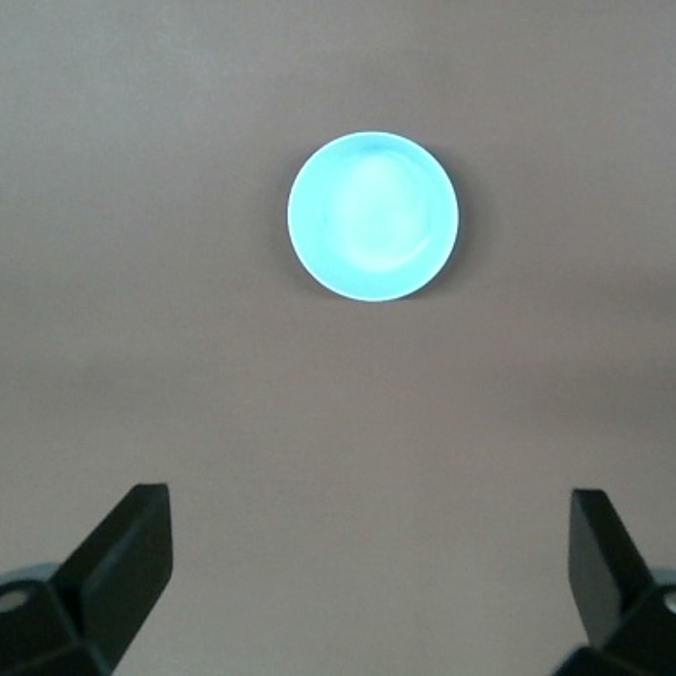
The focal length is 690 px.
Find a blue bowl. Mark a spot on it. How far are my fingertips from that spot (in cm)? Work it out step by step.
Where the fingertips would meet: at (377, 503), depth ≈ 16.4 cm
Blue bowl: at (373, 203), depth ≈ 51.4 cm
Forward = object depth - fingertip depth = 51.4 - 16.4 = 35.0 cm
Right of the fingertips ≈ -2.6 cm
Down from the fingertips ≈ -9.8 cm
Distance = sqrt(forward^2 + right^2 + down^2) = sqrt(35.0^2 + (-2.6)^2 + (-9.8)^2) = 36.4 cm
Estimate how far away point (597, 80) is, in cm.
49.9
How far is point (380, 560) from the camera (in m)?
0.563
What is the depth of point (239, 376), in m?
0.543
